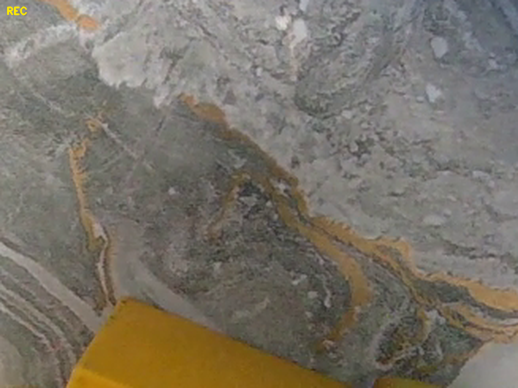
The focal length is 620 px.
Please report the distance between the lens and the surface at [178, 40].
The camera is 9.3 cm from the surface at [178, 40].
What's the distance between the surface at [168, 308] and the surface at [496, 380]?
roughly 5.2 cm
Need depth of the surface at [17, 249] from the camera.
Around 9.4 cm.
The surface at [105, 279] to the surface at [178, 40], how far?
Around 3.9 cm, point to point.
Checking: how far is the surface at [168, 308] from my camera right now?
I'd say 9.6 cm.
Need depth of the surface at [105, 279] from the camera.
9.5 cm, roughly.
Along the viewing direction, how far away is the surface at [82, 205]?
Somewhere near 9.4 cm.
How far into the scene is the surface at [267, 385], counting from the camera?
Maybe 8.3 cm.
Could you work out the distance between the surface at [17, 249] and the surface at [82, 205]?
Roughly 1.3 cm.
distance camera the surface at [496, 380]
About 9.9 cm.
